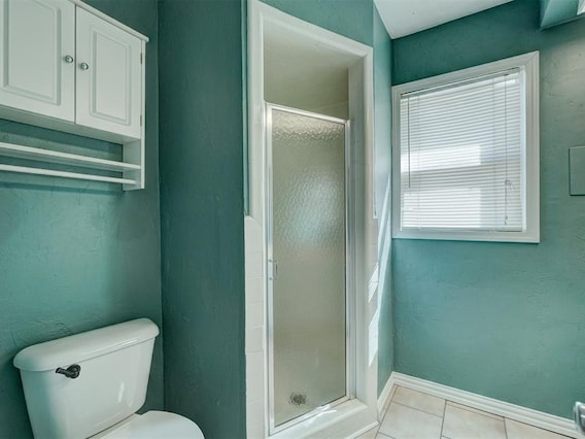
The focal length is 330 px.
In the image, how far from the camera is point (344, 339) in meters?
1.96

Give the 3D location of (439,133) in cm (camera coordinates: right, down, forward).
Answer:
(100, -59, 222)

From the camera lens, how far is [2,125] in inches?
48.6

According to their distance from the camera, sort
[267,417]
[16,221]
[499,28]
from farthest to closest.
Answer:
[499,28] > [267,417] > [16,221]

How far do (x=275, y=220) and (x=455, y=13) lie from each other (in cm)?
178

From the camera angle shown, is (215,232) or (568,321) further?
(568,321)

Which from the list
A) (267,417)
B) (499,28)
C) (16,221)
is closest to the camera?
(16,221)

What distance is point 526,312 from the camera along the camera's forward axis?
1.94 m

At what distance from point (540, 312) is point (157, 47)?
8.56ft

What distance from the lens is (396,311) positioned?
239 cm

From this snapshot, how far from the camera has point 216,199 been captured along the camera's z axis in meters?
1.49

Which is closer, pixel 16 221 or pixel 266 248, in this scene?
pixel 16 221

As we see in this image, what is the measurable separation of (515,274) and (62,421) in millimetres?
2354

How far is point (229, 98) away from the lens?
1.44 meters

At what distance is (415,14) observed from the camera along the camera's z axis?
210 centimetres

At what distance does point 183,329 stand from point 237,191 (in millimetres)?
762

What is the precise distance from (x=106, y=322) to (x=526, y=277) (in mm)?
2299

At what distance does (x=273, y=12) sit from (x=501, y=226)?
1770mm

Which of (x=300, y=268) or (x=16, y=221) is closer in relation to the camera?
(x=16, y=221)

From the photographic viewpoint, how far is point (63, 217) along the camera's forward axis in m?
1.40

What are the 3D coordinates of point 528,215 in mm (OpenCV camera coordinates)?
(1393, -21, 1913)

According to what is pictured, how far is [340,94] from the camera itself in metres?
2.25

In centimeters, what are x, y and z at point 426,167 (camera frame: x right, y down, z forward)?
(93, -36, 227)
